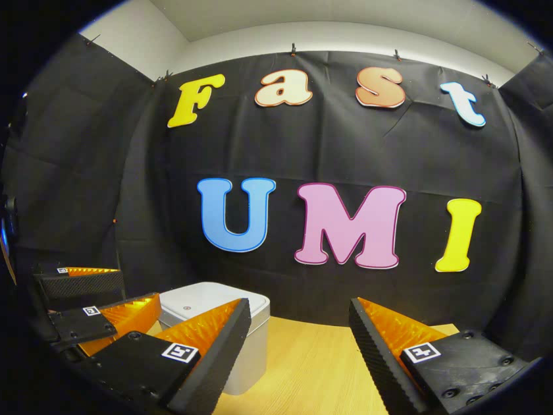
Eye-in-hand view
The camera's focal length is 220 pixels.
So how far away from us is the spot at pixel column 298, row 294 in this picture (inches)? 29.1 inches
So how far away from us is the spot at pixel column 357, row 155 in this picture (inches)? 26.1 inches
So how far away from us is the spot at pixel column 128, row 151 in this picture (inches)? 31.9 inches
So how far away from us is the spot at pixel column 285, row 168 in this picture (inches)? 29.1 inches
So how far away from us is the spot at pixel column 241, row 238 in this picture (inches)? 31.0 inches
